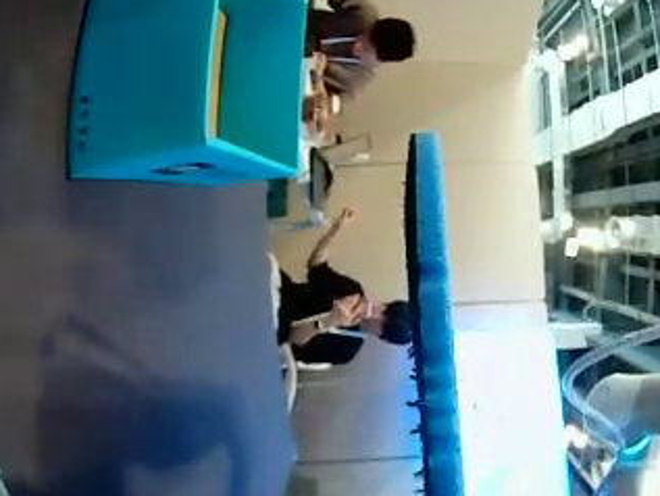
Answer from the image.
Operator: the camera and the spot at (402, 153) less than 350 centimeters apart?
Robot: Yes.
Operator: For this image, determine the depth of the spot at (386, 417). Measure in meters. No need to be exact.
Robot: I'd estimate 2.15 meters.
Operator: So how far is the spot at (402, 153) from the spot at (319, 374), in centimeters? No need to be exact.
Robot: Best guess: 126 centimeters.
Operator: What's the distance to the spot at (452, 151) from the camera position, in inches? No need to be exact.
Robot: Around 93 inches.
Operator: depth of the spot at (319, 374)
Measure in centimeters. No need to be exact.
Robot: It's about 219 centimeters away.
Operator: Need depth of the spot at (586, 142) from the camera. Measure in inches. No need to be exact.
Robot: 202 inches or so.
